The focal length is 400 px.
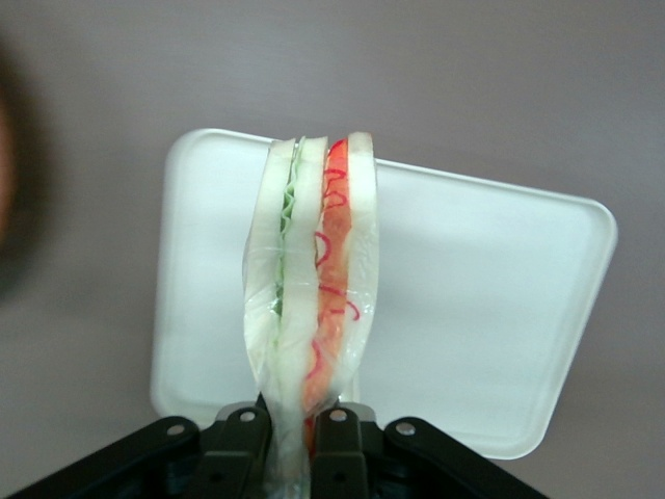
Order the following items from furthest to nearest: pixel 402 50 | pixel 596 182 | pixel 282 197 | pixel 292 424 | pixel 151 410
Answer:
pixel 151 410 > pixel 596 182 > pixel 402 50 > pixel 282 197 > pixel 292 424

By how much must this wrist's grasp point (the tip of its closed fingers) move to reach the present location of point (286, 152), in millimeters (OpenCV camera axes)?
(-9, -96, 9)

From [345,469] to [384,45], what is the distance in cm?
31.0

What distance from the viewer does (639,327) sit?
1.287 ft

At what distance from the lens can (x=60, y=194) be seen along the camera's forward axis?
32.3 centimetres

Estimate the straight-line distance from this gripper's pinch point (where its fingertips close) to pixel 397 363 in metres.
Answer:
0.24

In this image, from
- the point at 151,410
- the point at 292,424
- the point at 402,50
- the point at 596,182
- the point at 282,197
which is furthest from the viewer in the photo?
the point at 151,410

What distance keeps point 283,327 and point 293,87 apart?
242 millimetres

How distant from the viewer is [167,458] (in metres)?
0.10

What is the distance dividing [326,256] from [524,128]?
0.900ft

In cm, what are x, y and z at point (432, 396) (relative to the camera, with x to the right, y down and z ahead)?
(9.6, 13.9, 39.5)

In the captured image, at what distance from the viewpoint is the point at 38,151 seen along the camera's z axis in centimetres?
31.4

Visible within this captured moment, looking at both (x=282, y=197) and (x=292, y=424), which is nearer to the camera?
(x=292, y=424)

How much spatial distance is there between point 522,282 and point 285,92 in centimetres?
26.7

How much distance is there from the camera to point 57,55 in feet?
0.98

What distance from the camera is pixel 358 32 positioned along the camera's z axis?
30.9cm

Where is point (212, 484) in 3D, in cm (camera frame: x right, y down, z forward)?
(-2.6, 4.8, 8.3)

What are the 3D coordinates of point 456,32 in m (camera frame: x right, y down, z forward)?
(0.095, -0.174, 0.314)

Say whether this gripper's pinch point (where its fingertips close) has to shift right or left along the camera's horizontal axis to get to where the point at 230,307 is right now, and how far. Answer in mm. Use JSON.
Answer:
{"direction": "left", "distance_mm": 81}

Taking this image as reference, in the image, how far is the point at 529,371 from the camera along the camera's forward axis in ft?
1.30

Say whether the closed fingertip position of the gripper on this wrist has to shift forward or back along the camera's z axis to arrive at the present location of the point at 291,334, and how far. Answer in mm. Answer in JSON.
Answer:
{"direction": "back", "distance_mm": 34}

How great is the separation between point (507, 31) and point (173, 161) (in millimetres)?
285

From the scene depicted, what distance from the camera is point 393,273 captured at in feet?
1.18

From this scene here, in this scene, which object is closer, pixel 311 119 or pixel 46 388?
pixel 311 119

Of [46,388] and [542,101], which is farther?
[46,388]

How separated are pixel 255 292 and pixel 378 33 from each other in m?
0.26

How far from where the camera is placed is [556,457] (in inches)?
16.80
